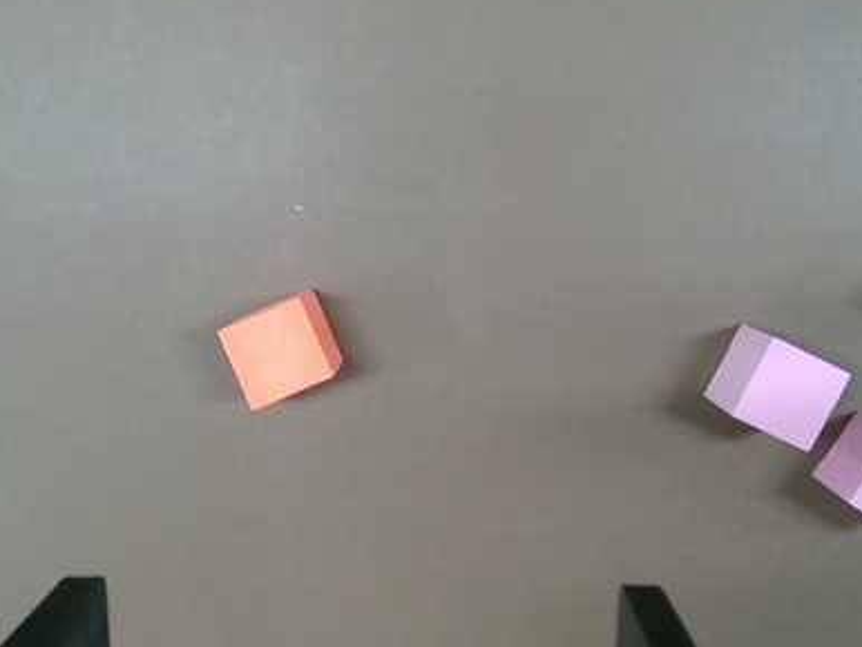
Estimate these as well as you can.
(1) I'm curious how wide the orange cube at [278, 351] is. Give it in millimeters.
Solution: 74mm
(2) How much distance separates the camera from the orange cube at [278, 351] (millimeters)?
Solution: 592mm
